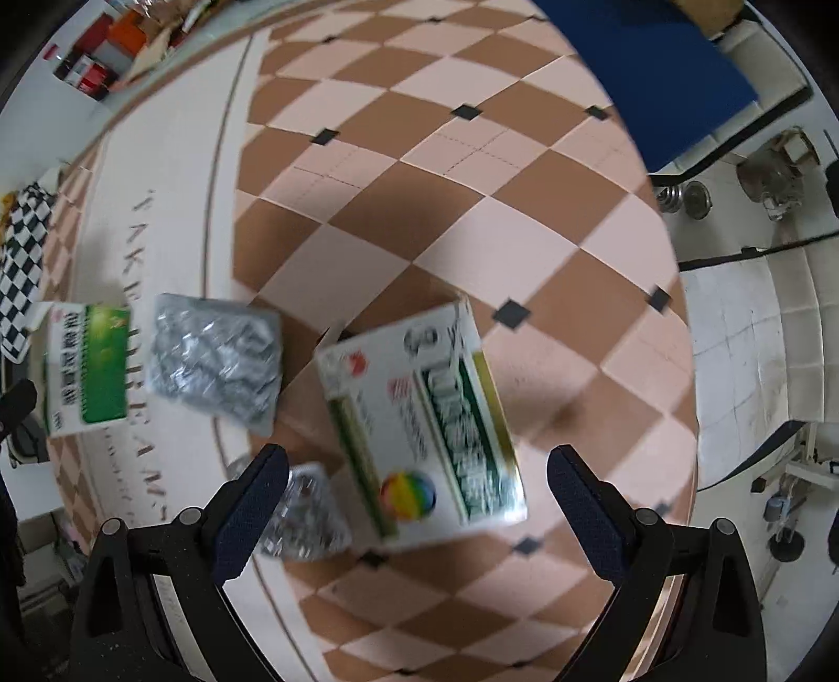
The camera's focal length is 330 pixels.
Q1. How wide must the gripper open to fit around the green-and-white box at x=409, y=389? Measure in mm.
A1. about 74 mm

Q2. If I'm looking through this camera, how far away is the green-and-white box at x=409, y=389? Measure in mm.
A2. about 143 mm

